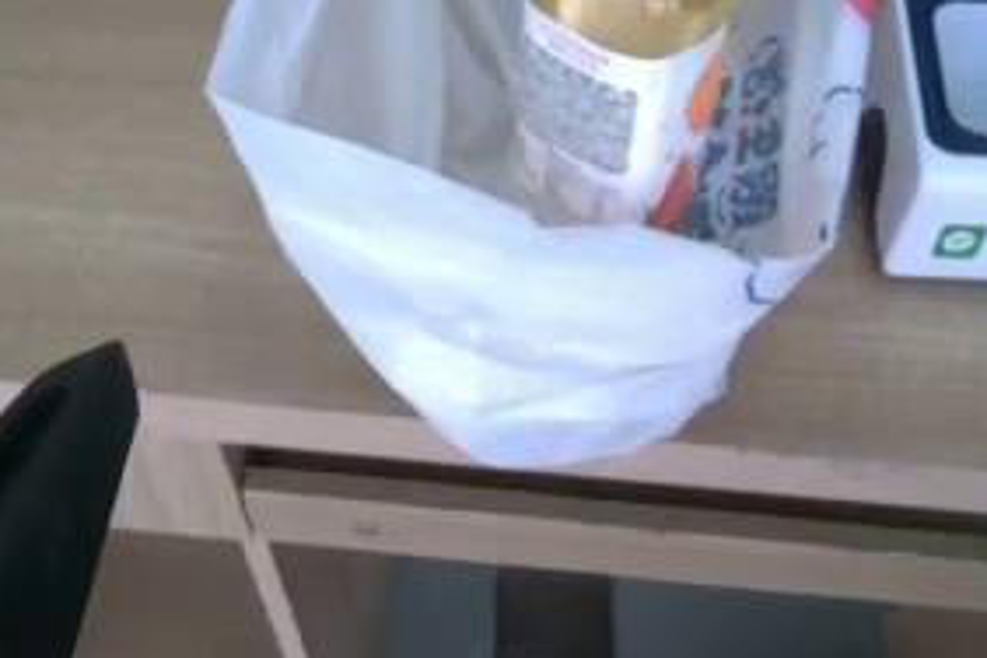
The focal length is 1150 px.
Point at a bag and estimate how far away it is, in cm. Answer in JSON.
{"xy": [551, 334], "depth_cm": 36.6}
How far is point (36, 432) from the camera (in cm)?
11.1
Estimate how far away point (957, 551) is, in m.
0.501
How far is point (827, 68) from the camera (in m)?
0.398
